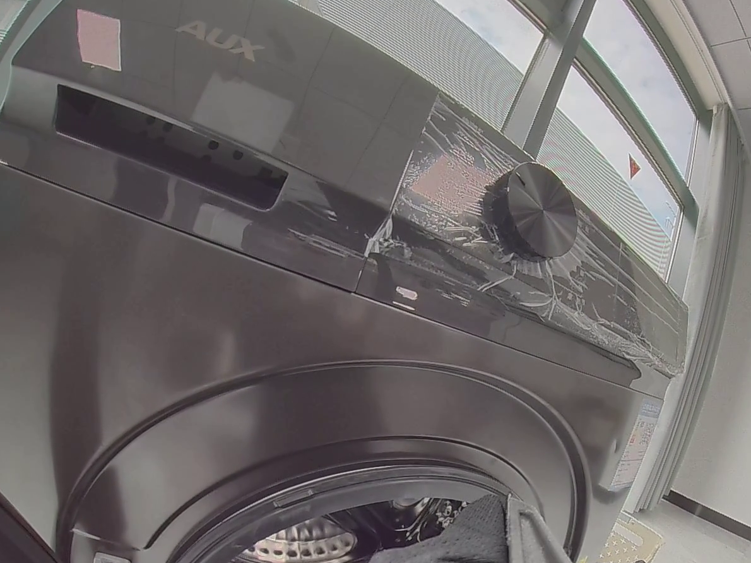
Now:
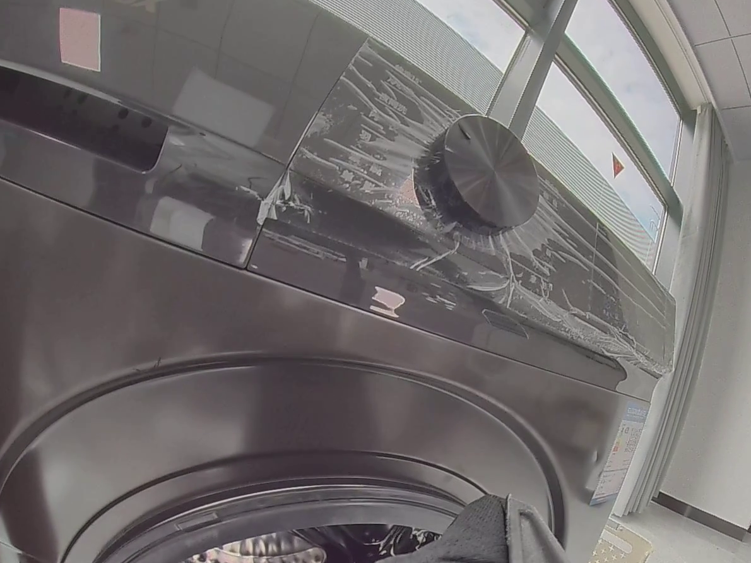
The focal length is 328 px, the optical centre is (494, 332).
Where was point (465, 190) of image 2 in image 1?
[519, 225]
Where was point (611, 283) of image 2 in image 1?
[631, 295]
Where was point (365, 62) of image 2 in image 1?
[439, 116]
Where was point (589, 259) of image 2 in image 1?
[614, 276]
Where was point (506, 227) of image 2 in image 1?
[551, 256]
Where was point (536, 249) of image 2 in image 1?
[572, 271]
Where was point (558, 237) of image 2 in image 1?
[590, 259]
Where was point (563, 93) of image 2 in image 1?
[580, 93]
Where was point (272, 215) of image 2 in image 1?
[375, 250]
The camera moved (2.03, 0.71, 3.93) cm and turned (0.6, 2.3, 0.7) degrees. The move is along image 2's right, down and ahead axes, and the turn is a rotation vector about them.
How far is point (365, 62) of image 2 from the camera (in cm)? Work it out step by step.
Match in image 1: (439, 116)
Lens distortion: too large to triangulate
Depth by eye ≈ 11.2 cm
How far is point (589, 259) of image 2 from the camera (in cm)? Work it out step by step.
Match in image 1: (614, 276)
Lens distortion: small
Corrected for the turn = (614, 276) rotated by (-0.6, -2.3, -0.7) degrees = (598, 279)
Shift in y = 279 - 259 = 20 px
Pixels from centre = 279 - 332 = -53 px
Depth = (focal length · move down - pixels from centre · move ahead) / shift = (328 · 0.71 - (-53) · 3.93) / 20 = (232.88 - (-208.29)) / 20 = 441.17 / 20 = 22.1 cm
